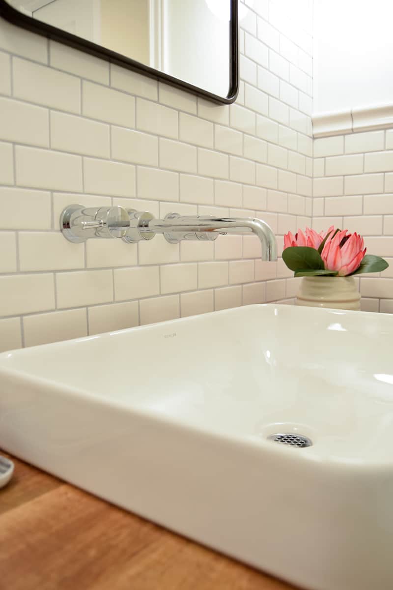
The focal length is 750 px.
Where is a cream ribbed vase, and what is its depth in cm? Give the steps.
Position in the image: (328, 292)
Endpoints: (298, 291), (359, 294)
Apparent size = sqrt((359 - 298)^2 + (294 - 291)^2) = 61 px
True size: about 10.5 cm
Depth = focal length * true size / apparent size = 750 * 10.5 / 61 = 129.1 cm
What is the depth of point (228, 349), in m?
1.111
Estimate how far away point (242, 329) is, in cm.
115.7
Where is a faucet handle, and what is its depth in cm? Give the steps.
Position in the image: (93, 222)
Endpoints: (60, 223), (129, 221)
Apparent size = sqrt((129 - 60)^2 + (223 - 221)^2) = 69 px
True size: about 8.7 cm
Depth = focal length * true size / apparent size = 750 * 8.7 / 69 = 94.6 cm
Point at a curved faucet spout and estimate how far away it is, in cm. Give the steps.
Position in the image: (212, 229)
Endpoints: (141, 222), (274, 236)
Apparent size = sqrt((274 - 141)^2 + (236 - 222)^2) = 134 px
True size: about 16.2 cm
Depth = focal length * true size / apparent size = 750 * 16.2 / 134 = 90.7 cm
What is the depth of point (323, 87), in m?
1.622
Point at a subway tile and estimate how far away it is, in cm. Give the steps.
Position in the image: (46, 86)
Endpoints: (12, 72), (80, 100)
Apparent size = sqrt((80 - 12)^2 + (100 - 72)^2) = 74 px
True size: about 9.2 cm
Depth = focal length * true size / apparent size = 750 * 9.2 / 74 = 93.2 cm
